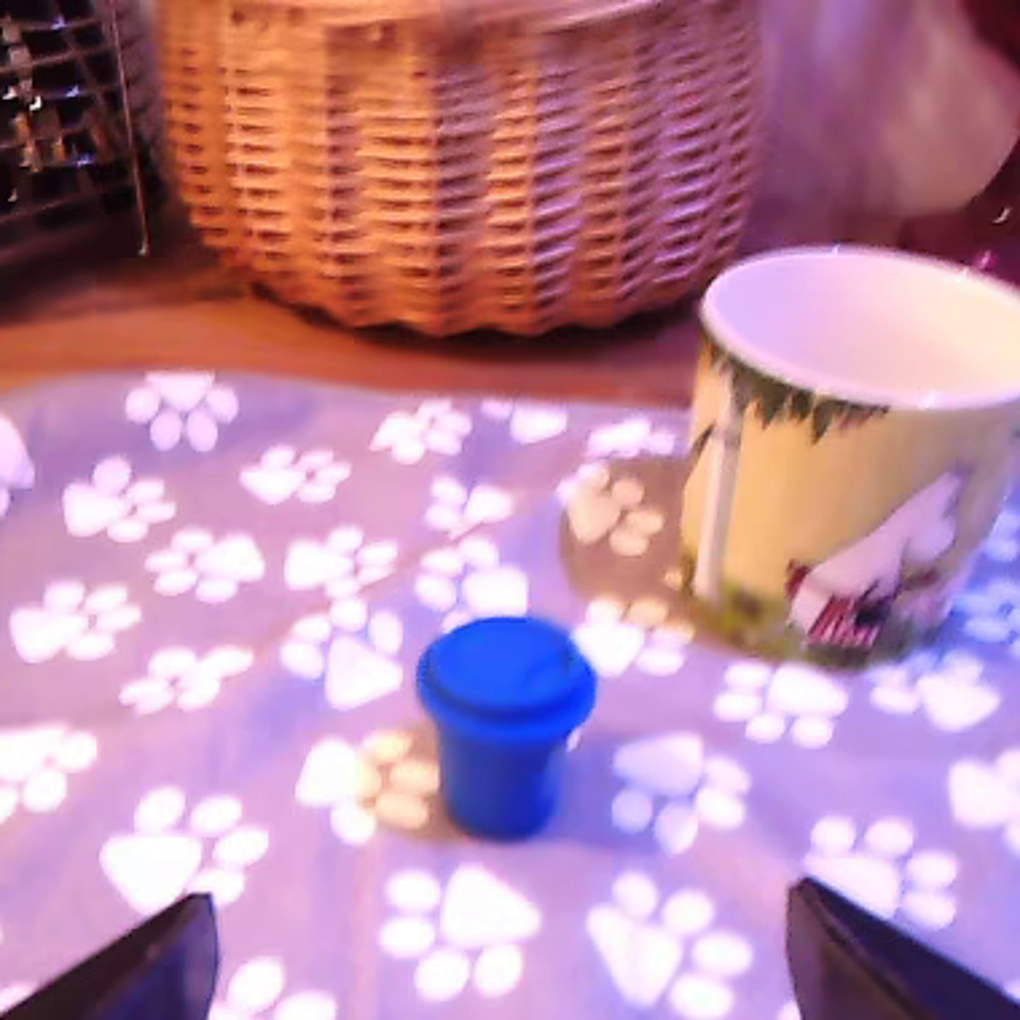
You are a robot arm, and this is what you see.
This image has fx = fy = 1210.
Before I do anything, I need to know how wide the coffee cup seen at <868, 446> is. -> Maybe 76 millimetres.
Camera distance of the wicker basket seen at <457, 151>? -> 382 millimetres from the camera.
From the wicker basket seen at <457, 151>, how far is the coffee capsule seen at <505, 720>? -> About 229 millimetres, straight-line.
